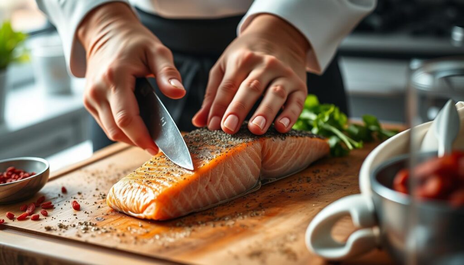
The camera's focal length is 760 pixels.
**Question:** How far does the camera sit from the chef's knife (centimeters)? A rough figure will do. Return JSON.
**Answer:** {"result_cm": 74}

**Question:** Which has the lower depth value, the spot at pixel [454, 135] or the salmon fillet at [214, 171]? Return JSON.
**Answer:** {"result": "spot at pixel [454, 135]"}

**Question:** Quick one: depth of the spot at pixel [204, 183] (centimeters)? A rough figure will do. Return JSON.
**Answer:** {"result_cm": 68}

**Question:** Calculate the distance from the chef's knife at [161, 125] to the salmon fillet at [214, 171]. I need it in centimeters. A rough figure will do. Return JSON.
**Answer:** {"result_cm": 8}

**Question:** What is the distance between the camera and the spot at pixel [427, 171] (centimeters)? A rough figure will do. Return JSON.
**Answer:** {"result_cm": 51}

